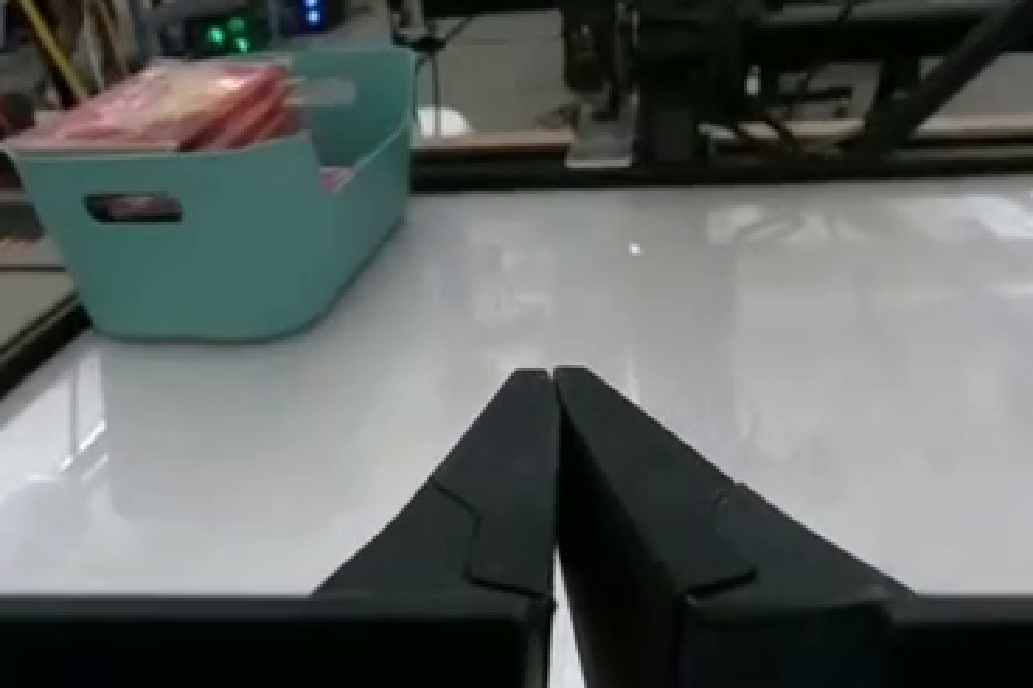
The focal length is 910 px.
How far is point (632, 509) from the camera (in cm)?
7.2
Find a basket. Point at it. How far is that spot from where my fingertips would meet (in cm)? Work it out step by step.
Where the fingertips would meet: at (560, 424), depth ~ 11.0 cm
Basket: at (217, 245), depth ~ 49.0 cm
Forward = object depth - fingertip depth = 49.0 - 11.0 = 38.0 cm
Right of the fingertips ~ -14.9 cm
Down from the fingertips ~ -2.9 cm
Total distance = sqrt(forward**2 + right**2 + down**2) = sqrt(38.0**2 + (-14.9)**2 + (-2.9)**2) = 40.9 cm
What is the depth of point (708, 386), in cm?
44.2
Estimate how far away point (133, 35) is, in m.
4.40
